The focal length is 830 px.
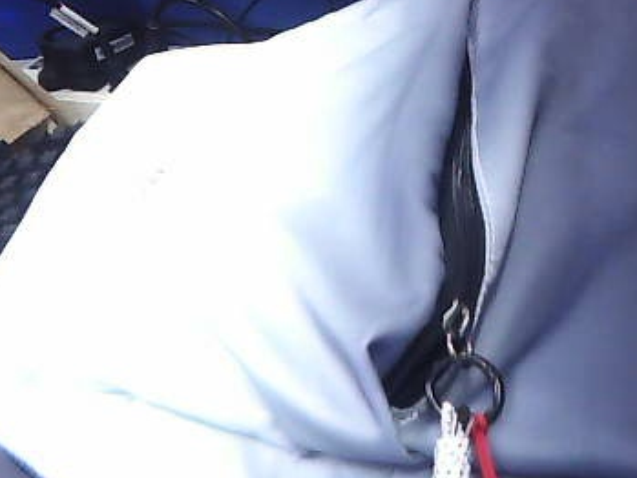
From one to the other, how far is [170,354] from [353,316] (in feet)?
0.26

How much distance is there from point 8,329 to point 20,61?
0.64m

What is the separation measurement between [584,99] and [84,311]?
214 millimetres

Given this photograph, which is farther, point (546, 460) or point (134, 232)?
point (134, 232)

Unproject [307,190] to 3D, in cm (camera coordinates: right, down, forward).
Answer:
(-0.4, -2.0, 33.6)

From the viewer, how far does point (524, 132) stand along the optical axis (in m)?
0.32

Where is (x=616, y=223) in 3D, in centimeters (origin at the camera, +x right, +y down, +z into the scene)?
(10.0, -0.5, 28.4)

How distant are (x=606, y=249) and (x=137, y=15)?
569 millimetres

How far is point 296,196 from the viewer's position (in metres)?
0.33

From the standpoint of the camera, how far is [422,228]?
0.29m

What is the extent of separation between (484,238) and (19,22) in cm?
73.2

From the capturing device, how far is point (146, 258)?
0.34m

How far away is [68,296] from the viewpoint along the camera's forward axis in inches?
13.51

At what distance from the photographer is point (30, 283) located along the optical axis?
35.3 centimetres

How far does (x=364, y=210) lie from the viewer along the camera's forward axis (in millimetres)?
307

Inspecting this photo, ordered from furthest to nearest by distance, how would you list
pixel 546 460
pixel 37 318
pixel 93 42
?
pixel 93 42, pixel 37 318, pixel 546 460

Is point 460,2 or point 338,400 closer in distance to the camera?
point 338,400

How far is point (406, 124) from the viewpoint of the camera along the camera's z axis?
0.34 m

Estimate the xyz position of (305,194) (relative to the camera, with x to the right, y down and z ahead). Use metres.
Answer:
(-0.005, -0.018, 0.334)

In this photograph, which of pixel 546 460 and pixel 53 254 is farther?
pixel 53 254

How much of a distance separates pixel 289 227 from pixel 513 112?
9.8cm

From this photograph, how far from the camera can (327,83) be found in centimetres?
41.5

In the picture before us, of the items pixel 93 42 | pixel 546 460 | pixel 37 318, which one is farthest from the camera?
pixel 93 42
